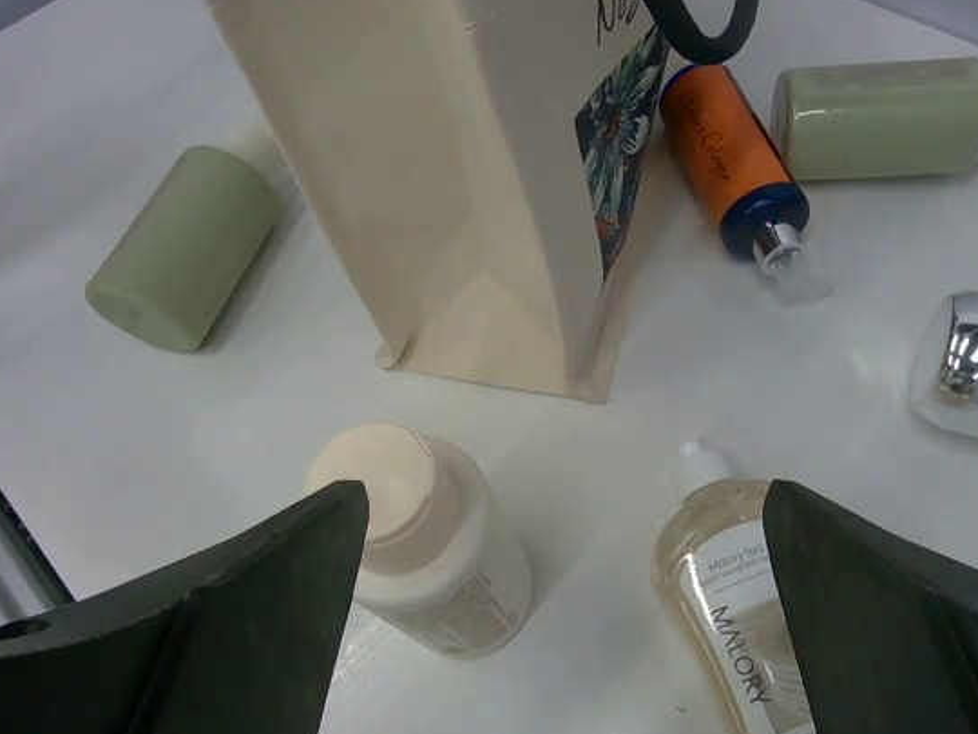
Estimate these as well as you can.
To be level with the short beige bottle @ column 419, row 544, the gripper must still advance 43 mm.
Taken left-right from the claw, the orange bottle @ column 718, row 145 is located 96 mm right.
The off-center distance of the short beige bottle @ column 419, row 544 from the gripper centerline is 51 mm left.
Projected onto the approach axis, the distance from the fingertips to the orange bottle @ column 718, row 145 comes to 331 mm.
